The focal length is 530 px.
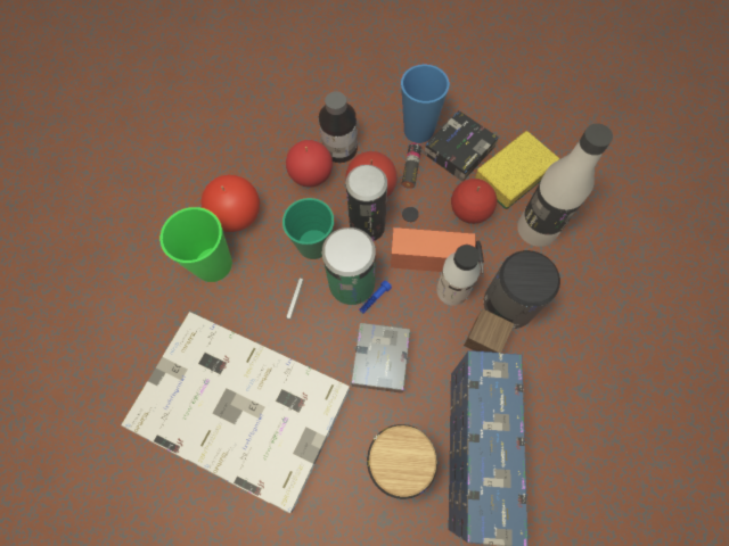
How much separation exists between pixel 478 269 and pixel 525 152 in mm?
244

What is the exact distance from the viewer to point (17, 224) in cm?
81.0

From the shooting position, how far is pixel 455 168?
81.2 centimetres

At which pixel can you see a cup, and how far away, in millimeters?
[309, 225], 783 millimeters

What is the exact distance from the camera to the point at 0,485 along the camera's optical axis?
675 millimetres

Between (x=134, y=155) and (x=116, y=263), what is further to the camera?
(x=134, y=155)

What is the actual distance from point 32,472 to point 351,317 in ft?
1.490

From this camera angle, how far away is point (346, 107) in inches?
29.80

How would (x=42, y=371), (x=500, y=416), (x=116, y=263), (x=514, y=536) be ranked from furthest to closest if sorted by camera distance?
(x=116, y=263) > (x=42, y=371) > (x=500, y=416) > (x=514, y=536)

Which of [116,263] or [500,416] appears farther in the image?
[116,263]

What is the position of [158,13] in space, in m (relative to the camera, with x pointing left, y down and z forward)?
(0.371, -0.470, 0.961)

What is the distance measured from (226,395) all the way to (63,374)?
9.26 inches

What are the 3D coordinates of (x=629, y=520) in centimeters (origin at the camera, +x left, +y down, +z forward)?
(-32.4, 30.3, 65.0)

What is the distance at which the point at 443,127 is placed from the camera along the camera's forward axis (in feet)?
2.715

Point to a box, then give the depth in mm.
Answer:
(381,357), 700 mm

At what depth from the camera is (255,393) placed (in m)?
0.689

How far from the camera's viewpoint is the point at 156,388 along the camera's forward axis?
69.3cm

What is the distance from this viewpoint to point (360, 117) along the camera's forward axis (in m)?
0.872

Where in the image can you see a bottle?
(338,127)

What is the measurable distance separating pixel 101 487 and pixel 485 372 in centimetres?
50.0
